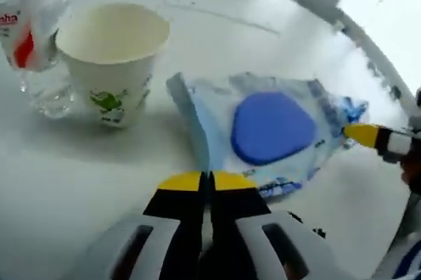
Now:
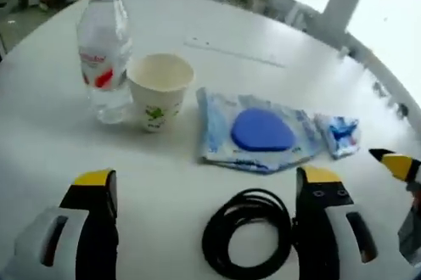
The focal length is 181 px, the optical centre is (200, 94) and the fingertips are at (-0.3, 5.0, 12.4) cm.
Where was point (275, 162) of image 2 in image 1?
[301, 171]
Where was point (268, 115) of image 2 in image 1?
[277, 98]
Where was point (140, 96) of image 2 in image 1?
[81, 77]
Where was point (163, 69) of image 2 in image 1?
[120, 26]
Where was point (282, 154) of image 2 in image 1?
[304, 156]
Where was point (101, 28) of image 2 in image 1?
out of view
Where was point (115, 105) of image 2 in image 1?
[51, 91]
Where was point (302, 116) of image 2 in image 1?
[318, 90]
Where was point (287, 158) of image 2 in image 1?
[313, 160]
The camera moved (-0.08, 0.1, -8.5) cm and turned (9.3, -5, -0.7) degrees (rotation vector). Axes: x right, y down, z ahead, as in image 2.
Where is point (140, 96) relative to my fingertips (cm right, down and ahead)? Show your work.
Match in image 1: (81, 77)
Lens distortion: too large to triangulate
Depth ~ 17.7 cm
Right of the camera ~ -6.1 cm
Down from the camera ~ 0.2 cm
From the fingertips = (right, down, depth) - fingertips = (-6.1, 0.2, 17.7) - (-0.3, 5.0, 12.4) = (-5.8, -4.8, 5.3) cm
Would closing now pinch that exact spot? no
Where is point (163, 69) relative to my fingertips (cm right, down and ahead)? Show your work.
Match in image 1: (120, 26)
Lens distortion: too large to triangulate
Depth ~ 20.6 cm
Right of the camera ~ -4.3 cm
Down from the camera ~ -3.0 cm
From the fingertips = (right, down, depth) - fingertips = (-4.3, -3.0, 20.6) - (-0.3, 5.0, 12.4) = (-4.0, -8.0, 8.2) cm
Would closing now pinch that exact spot? no
